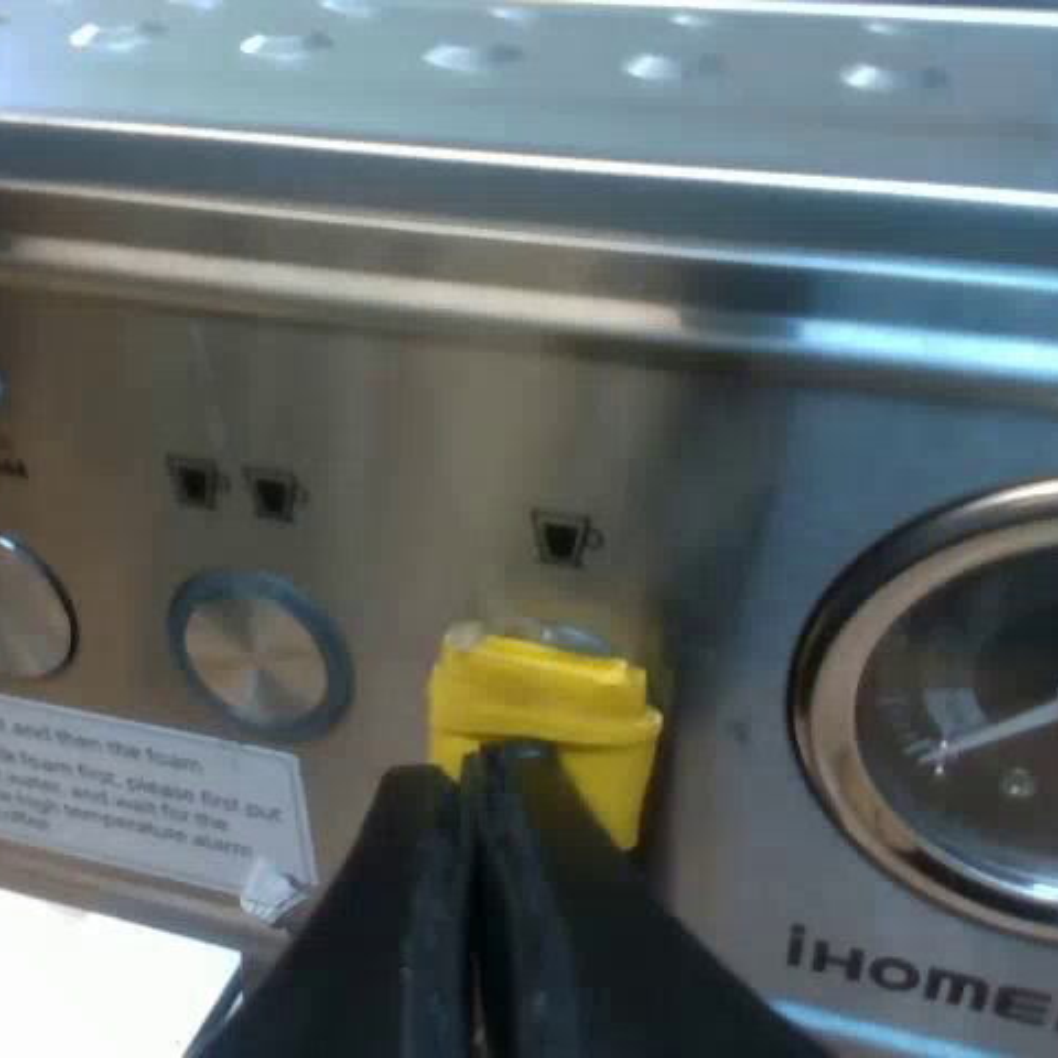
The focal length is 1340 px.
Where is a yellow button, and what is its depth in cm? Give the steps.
Position in the image: (541, 695)
Opposite edges: (428, 677), (652, 764)
Span in pixels = sqrt((652 - 428)^2 + (764 - 677)^2) = 240 px
Real span ≈ 2.3 cm
Depth = focal length * real span / span in pixels = 1340 * 2.3 / 240 = 12.8 cm
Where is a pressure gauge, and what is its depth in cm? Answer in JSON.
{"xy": [986, 728], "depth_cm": 12.0}
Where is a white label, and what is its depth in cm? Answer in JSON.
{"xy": [38, 772], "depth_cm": 16.6}
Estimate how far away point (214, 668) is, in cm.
14.6
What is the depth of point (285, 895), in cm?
16.3
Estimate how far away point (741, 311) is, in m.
0.11
